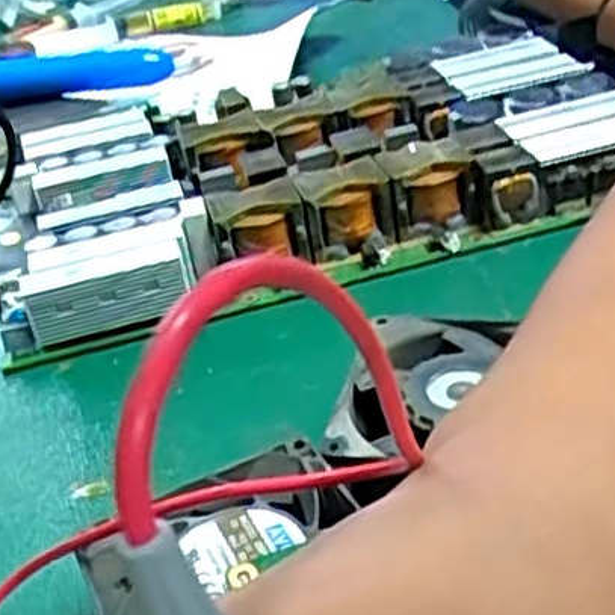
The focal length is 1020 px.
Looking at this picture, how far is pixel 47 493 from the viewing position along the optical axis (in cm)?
38.6

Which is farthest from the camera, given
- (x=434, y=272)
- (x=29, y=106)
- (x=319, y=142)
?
(x=29, y=106)

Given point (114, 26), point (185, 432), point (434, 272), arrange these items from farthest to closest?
point (114, 26), point (434, 272), point (185, 432)

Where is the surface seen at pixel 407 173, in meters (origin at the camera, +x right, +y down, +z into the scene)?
(0.046, -0.063, 0.476)

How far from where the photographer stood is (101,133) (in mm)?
574

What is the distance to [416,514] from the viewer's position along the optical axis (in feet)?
0.546

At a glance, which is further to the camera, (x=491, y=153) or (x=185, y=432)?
(x=491, y=153)

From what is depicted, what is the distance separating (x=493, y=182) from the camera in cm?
47.4

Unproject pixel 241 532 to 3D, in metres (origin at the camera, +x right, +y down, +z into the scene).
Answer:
(-0.019, 0.066, 0.297)

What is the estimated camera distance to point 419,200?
480mm

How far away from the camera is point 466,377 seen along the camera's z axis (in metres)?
0.346

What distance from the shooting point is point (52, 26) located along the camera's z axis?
2.647 feet

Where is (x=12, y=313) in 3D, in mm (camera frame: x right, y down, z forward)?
(-134, 3, 468)

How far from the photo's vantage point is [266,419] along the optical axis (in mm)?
408

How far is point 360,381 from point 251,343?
0.099m

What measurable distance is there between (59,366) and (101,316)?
28 millimetres

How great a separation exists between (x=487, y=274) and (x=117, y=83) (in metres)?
0.330

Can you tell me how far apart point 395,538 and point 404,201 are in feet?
1.093

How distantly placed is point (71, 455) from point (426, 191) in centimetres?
20.1

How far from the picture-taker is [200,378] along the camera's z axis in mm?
433

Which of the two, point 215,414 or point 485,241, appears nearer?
point 215,414

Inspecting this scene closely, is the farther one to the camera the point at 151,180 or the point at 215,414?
the point at 151,180

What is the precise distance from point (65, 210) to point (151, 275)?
83mm
